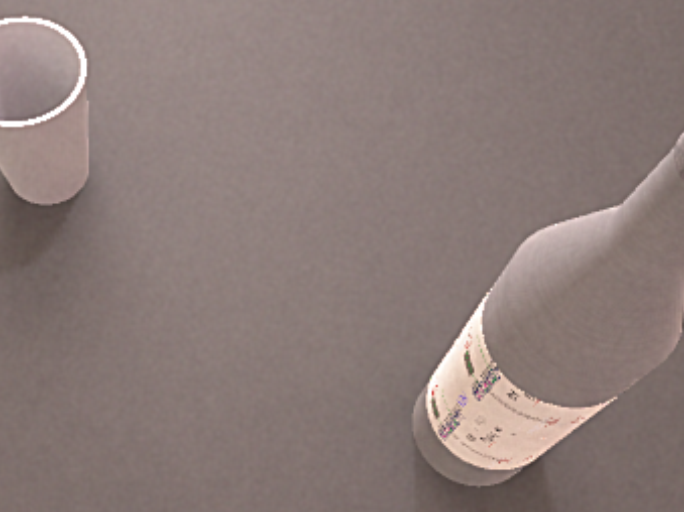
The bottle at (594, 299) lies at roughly 34.4 cm from the camera.
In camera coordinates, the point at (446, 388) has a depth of 46.4 cm.
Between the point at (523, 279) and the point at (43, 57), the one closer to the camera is the point at (523, 279).
